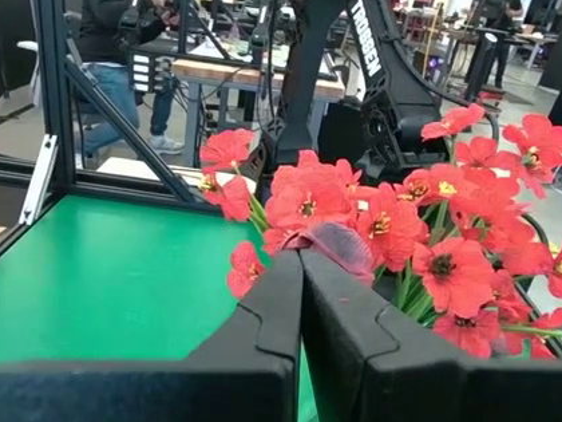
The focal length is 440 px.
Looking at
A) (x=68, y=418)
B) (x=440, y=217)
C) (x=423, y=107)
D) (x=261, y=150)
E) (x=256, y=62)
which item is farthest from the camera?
(x=256, y=62)

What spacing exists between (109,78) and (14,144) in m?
1.24

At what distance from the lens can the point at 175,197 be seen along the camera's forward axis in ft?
2.43

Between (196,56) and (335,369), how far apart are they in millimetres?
2131

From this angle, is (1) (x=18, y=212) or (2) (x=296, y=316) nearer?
(2) (x=296, y=316)

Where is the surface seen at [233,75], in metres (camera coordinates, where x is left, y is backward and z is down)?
(0.212, -1.882, -0.597)

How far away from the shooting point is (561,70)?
12.416 ft

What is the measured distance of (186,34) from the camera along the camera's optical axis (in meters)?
2.05

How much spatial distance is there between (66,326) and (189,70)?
165.6cm

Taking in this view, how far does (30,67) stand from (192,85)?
245.7cm

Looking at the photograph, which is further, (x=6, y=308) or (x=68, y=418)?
(x=6, y=308)

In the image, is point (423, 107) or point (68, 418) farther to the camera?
point (423, 107)

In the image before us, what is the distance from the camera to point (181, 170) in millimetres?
876

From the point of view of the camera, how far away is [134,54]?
2.00 metres

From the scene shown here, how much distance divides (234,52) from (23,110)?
2.25 metres

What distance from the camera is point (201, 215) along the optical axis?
2.424ft

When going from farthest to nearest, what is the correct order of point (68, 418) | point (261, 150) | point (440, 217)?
1. point (261, 150)
2. point (440, 217)
3. point (68, 418)

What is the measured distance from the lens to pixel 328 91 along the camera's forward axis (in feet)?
6.15

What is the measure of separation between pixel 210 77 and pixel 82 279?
153.1 centimetres

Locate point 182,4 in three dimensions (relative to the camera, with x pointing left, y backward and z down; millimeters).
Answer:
(456, -1942, -953)

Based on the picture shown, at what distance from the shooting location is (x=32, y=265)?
0.55 meters

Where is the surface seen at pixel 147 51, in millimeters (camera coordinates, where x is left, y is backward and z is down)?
(639, -2009, -764)

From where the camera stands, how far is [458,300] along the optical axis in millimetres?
193
